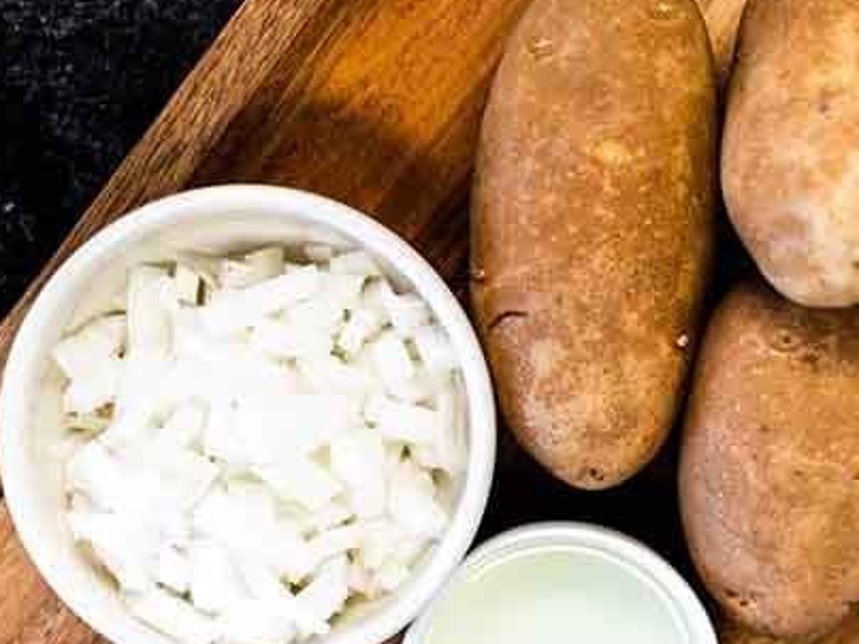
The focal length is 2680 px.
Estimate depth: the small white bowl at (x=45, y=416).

68.6 cm, roughly.

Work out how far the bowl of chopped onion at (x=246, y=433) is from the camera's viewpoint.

About 67.2 cm from the camera.

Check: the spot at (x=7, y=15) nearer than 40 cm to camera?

no

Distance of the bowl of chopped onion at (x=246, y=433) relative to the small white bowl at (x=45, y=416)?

Approximately 5.5 cm.

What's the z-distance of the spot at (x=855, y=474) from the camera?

67.1 cm, roughly.

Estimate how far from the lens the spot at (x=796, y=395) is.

66.7 cm.

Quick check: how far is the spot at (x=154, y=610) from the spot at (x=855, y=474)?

Straight line: 18.2 cm.

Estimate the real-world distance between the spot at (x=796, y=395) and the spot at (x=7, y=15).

I get 27.7 cm.

